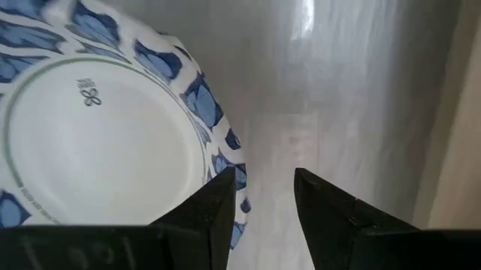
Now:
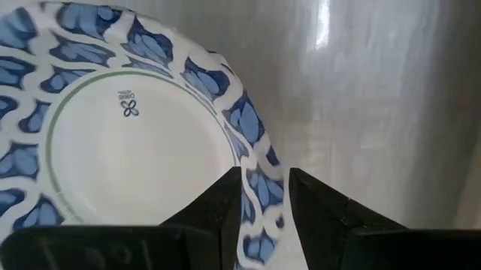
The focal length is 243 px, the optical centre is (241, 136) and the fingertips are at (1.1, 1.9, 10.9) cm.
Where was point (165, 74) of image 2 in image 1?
[123, 60]
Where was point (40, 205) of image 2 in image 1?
[2, 201]
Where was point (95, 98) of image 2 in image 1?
[52, 87]
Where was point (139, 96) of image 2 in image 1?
[99, 84]
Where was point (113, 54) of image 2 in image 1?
[63, 38]
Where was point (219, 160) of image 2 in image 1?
[186, 147]
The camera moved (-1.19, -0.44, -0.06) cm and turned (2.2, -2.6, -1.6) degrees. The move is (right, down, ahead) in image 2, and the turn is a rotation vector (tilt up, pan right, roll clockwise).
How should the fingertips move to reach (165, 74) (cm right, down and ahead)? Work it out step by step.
Match in image 1: (123, 60)
Lens distortion: small
Without the rotation = (123, 60) rotated by (-2.2, 2.6, 1.6) degrees = (140, 69)
Disparity in x = 140 − 165 = -25 px
Pixels from centre = 140 − 241 = -101 px
Depth = (focal length × move right − pixels from centre × move ahead) / disparity = (243 × (-1.19) − (-101) × (-0.06)) / (-25) = (-289.17 − 6.06) / (-25) = -295.23 / (-25) = 11.8 cm
Right of the camera = (x − centre x) × depth / focal length = (165 − 241) × 11.8 / 243 = -3.7 cm
Down from the camera = (y − centre y) × depth / focal length = (74 − 136) × 11.8 / 243 = -3.0 cm
From the fingertips = (right, down, depth) − fingertips = (-3.7, -3.0, 11.8) − (1.1, 1.9, 10.9) = (-4.8, -4.9, 0.9) cm
Is that point where the fingertips would close? no
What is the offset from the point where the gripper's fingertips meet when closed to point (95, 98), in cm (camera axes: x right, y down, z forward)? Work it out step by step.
Match in image 1: (52, 87)
Lens distortion: small
Without the rotation = (52, 87) rotated by (-2.2, 2.6, 1.6) degrees = (72, 93)
Disparity in x = 72 − 95 = -23 px
Pixels from centre = 72 − 241 = -169 px
Depth = (focal length × move right − pixels from centre × move ahead) / disparity = (243 × (-1.19) − (-169) × (-0.06)) / (-23) = (-289.17 − 10.14) / (-23) = -299.31 / (-23) = 13.0 cm
Right of the camera = (x − centre x) × depth / focal length = (95 − 241) × 13.0 / 243 = -7.8 cm
Down from the camera = (y − centre y) × depth / focal length = (98 − 136) × 13.0 / 243 = -2.0 cm
From the fingertips = (right, down, depth) − fingertips = (-7.8, -2.0, 13.0) − (1.1, 1.9, 10.9) = (-8.9, -3.9, 2.1) cm
Is that point where the fingertips would close? no
